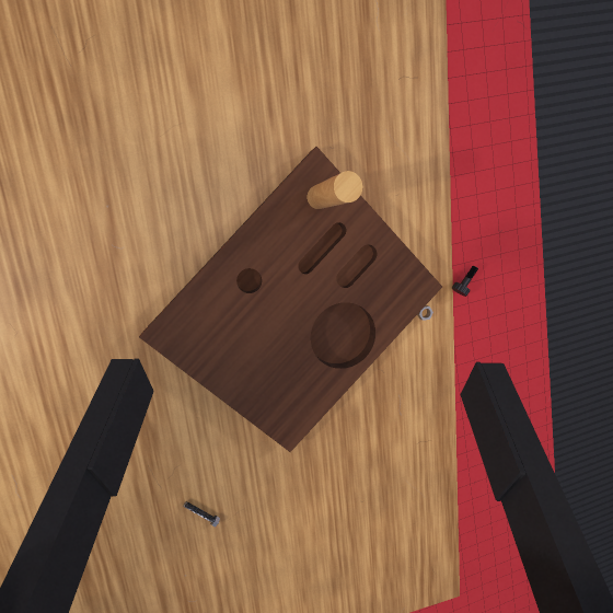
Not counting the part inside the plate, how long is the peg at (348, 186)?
Roughly 2 inches
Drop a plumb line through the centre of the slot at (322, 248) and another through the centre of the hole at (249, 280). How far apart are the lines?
Roughly 2 inches
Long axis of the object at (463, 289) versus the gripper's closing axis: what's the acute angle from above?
Roughly 56°
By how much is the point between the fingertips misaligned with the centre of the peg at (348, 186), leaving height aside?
Roughly 3 inches
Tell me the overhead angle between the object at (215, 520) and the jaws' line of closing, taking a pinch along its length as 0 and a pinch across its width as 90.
Roughly 41°
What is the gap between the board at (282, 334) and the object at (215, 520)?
Roughly 3 inches
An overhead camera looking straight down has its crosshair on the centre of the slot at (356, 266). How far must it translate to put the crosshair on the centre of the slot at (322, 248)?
Roughly 1 inch
